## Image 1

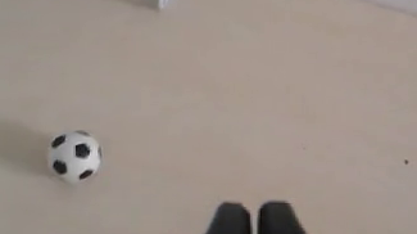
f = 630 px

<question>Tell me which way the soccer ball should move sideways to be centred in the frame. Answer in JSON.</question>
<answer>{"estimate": "right"}</answer>
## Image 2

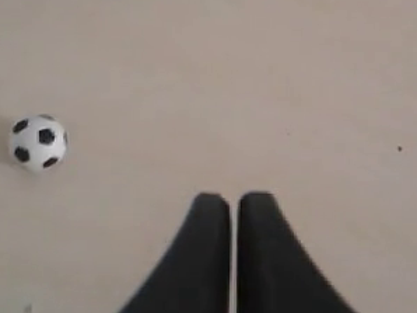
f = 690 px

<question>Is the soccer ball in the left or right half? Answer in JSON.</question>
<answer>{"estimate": "left"}</answer>
